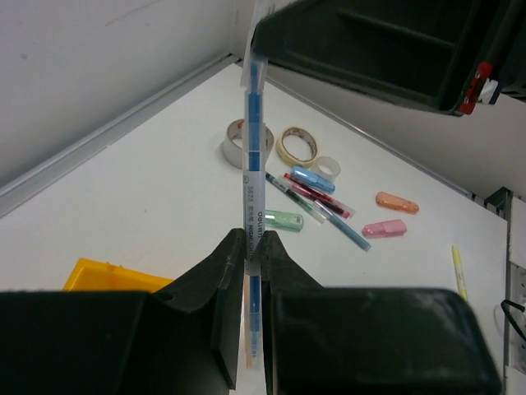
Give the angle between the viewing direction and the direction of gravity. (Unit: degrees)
about 39 deg

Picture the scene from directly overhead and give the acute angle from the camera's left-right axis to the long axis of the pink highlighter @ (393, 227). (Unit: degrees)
about 12 deg

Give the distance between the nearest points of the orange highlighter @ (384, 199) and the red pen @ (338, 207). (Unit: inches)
about 2.4 in

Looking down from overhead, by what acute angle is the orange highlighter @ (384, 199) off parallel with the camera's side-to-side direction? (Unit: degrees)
about 14 deg

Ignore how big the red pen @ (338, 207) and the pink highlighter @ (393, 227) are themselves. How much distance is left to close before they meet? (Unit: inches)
about 1.2 in

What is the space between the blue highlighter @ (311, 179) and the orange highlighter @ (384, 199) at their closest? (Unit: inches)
about 3.3 in

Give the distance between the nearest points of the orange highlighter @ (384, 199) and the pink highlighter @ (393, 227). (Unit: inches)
about 1.2 in

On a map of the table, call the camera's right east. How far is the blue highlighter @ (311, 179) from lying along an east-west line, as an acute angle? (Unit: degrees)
about 19 deg

